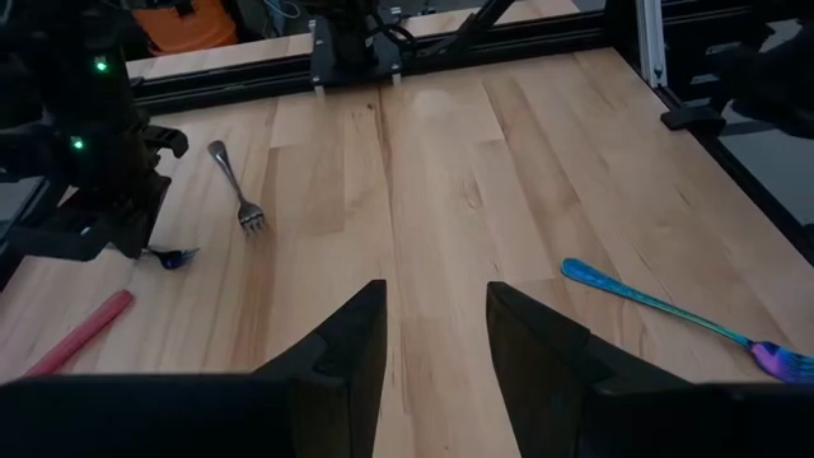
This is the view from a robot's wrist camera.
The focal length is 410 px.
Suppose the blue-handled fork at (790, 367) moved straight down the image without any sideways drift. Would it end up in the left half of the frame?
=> No
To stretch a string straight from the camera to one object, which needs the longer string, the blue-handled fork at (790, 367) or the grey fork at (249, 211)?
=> The grey fork
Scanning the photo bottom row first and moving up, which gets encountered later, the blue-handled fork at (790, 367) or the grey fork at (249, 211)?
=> The grey fork
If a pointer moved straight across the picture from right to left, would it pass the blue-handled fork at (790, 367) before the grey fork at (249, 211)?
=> Yes
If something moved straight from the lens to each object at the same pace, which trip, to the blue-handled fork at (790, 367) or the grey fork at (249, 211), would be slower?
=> The grey fork
